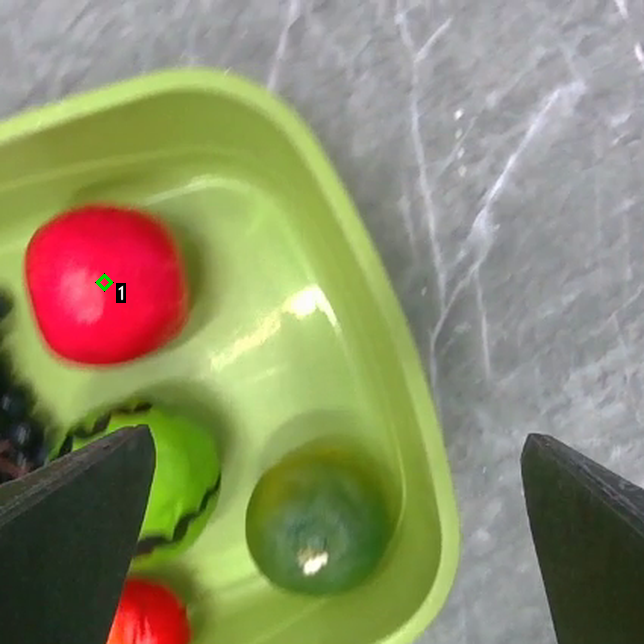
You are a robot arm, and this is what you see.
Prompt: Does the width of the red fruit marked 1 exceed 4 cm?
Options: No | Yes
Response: Yes

